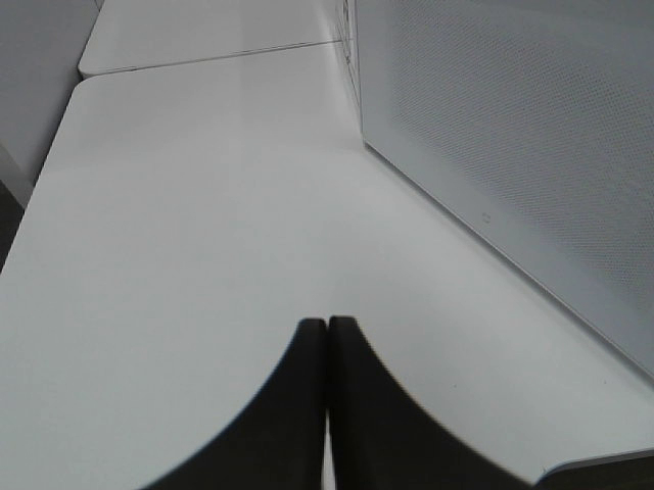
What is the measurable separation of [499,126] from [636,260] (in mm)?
122

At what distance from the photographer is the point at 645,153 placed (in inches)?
10.64

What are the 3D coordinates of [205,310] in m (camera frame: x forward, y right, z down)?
(0.431, -0.102, 0.075)

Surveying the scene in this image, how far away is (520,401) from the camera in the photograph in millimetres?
358

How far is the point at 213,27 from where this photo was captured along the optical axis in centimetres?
76.2

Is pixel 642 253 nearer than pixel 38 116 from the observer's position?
Yes

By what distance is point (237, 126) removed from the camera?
0.60m

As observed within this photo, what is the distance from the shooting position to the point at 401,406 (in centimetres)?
7.9

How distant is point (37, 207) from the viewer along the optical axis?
0.53 meters

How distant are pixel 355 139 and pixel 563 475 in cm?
36.8

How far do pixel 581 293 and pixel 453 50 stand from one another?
0.650 feet

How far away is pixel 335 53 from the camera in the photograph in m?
0.68

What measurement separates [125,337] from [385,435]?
1.300 ft

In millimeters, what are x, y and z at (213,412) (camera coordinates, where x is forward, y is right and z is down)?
(372, -82, 139)

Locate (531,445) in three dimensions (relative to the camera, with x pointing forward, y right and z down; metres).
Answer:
(0.338, 0.137, 0.148)

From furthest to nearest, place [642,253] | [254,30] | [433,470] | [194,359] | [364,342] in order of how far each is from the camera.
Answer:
[254,30], [194,359], [642,253], [364,342], [433,470]

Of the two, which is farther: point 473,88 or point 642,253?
point 473,88

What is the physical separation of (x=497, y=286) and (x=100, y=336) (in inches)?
13.08

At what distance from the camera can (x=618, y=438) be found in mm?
336

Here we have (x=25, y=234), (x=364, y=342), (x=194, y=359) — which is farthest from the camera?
(x=25, y=234)

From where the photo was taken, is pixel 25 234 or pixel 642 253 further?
pixel 25 234

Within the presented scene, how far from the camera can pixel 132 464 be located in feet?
1.16

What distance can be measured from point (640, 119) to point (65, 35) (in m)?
0.70
